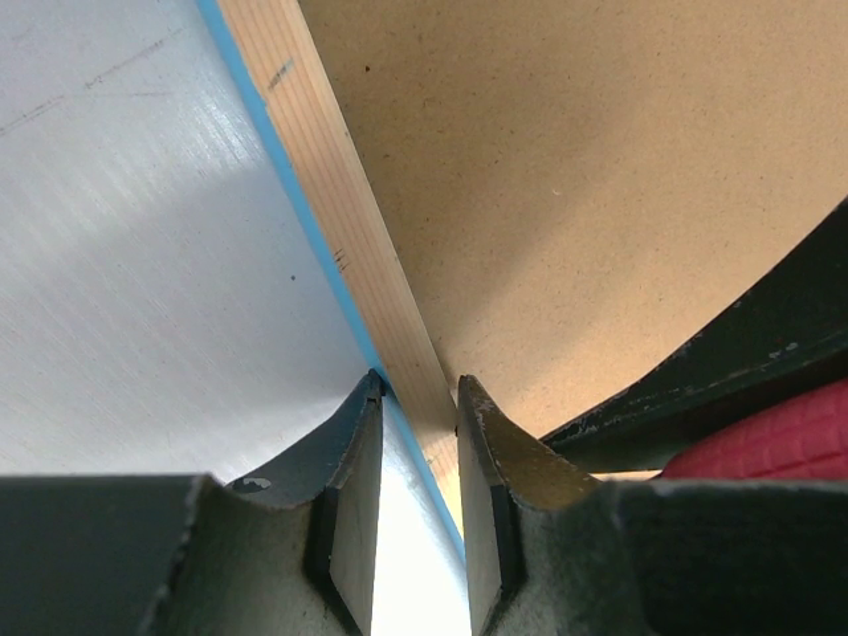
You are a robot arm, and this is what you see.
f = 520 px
I'd like the distance from the camera to the blue strip. A rough figure will do. 0.12 m
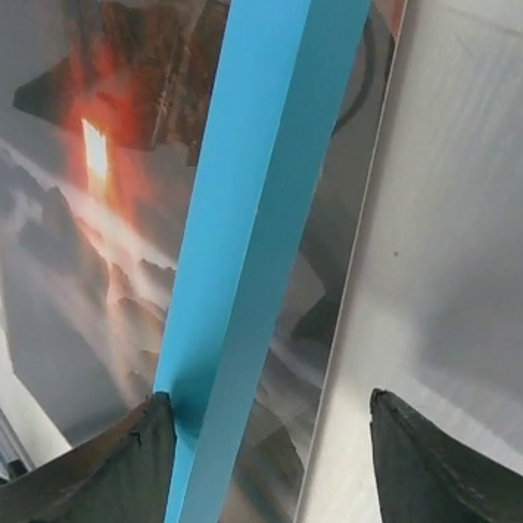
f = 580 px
I'd like the distance from the camera to the blue strip near (296,22). A rough figure will do. 0.10 m
